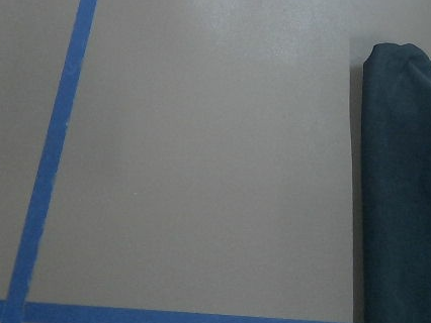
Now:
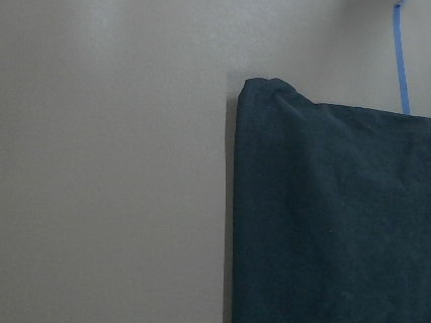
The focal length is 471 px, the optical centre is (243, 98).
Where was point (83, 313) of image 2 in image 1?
[207, 298]
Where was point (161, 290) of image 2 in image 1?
[288, 277]
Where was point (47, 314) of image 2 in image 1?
[170, 297]
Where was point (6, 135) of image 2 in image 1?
[123, 98]
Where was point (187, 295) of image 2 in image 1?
[316, 284]
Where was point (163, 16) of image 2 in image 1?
out of view
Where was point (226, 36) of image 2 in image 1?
out of view
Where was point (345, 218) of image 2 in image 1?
out of view
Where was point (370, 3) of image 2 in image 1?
out of view
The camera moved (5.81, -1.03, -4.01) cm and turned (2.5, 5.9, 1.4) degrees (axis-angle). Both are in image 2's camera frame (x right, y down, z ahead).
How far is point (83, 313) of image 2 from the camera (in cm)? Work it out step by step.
In image 1: (207, 298)
Lens distortion: small
Without the rotation = (207, 298) rotated by (-2.5, -5.9, -1.4) degrees = (162, 327)
Parallax in x = 162 - 83 = 79 px
Pixels from centre = 162 - 243 = -81 px
Depth = (focal length · move right - pixels from centre · move ahead) / parallax = (471 · 5.81 - (-81) · (-4.01)) / 79 = (2736.51 - 324.81) / 79 = 2411.7 / 79 = 30.5 cm
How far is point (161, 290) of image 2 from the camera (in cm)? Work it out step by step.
In image 1: (288, 277)
Lens distortion: small
Without the rotation = (288, 277) rotated by (-2.5, -5.9, -1.4) degrees = (244, 299)
Parallax in x = 244 - 161 = 83 px
Pixels from centre = 244 - 243 = 1 px
Depth = (focal length · move right - pixels from centre · move ahead) / parallax = (471 · 5.81 - 1 · (-4.01)) / 83 = (2736.51 - (-4.01)) / 83 = 2740.52 / 83 = 33.0 cm
